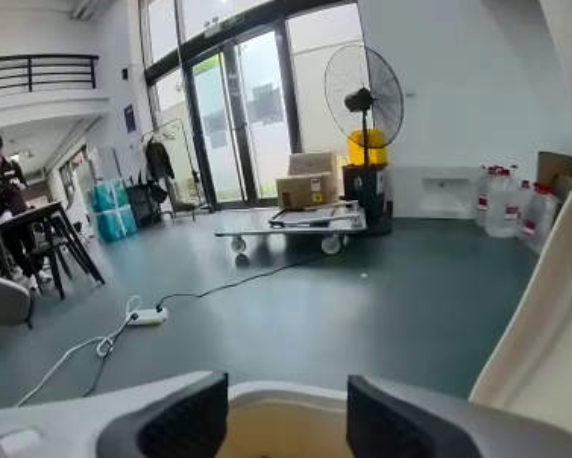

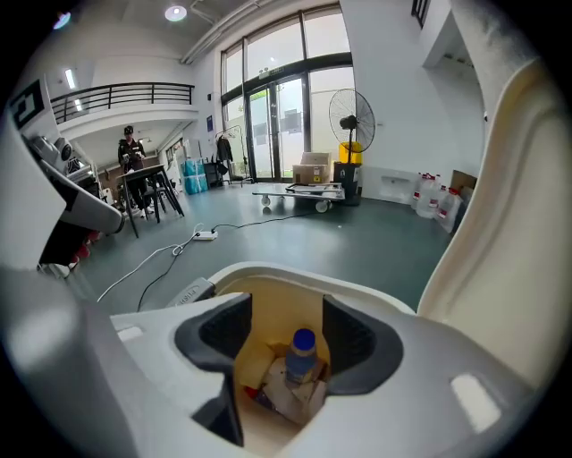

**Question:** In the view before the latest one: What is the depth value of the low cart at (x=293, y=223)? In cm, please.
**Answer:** roughly 161 centimeters

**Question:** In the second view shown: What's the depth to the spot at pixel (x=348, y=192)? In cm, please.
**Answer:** roughly 204 centimeters

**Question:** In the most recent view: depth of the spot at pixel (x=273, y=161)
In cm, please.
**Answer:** roughly 314 centimeters

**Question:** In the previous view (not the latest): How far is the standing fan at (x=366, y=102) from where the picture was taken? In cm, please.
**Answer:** roughly 160 centimeters

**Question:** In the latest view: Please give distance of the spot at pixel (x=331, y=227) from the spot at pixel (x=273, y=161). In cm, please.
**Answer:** roughly 265 centimeters

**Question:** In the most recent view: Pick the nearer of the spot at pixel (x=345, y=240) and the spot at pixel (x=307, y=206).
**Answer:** the spot at pixel (x=345, y=240)

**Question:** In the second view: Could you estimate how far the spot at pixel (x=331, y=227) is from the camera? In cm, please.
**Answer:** roughly 116 centimeters

